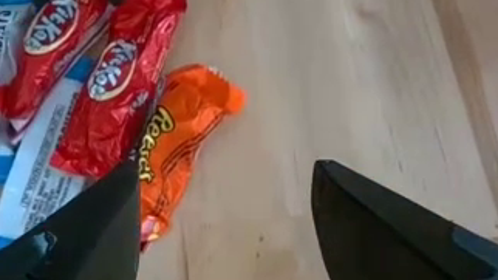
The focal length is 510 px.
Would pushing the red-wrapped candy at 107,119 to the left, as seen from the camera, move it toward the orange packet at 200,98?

no

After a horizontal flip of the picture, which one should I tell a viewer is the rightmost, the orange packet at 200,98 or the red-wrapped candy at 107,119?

the red-wrapped candy

